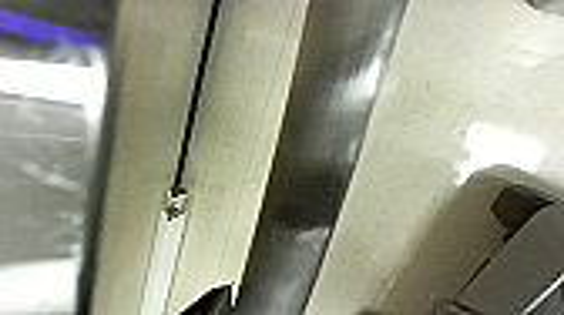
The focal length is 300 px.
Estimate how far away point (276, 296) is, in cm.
15.6
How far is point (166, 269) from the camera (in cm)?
99.2
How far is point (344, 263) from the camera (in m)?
0.81
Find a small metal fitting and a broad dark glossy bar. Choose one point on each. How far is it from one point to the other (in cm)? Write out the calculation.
Small metal fitting: at (176, 202), depth ≈ 90.0 cm
Broad dark glossy bar: at (323, 159), depth ≈ 13.7 cm
Difference in the image plane ≈ 35.7 cm
Depth difference = 90.0 - 13.7 = 76.3 cm
Straight-line distance = sqrt(difference in the image plane^2 + depth difference^2) = sqrt(35.7^2 + 76.3^2) = 84.2 cm
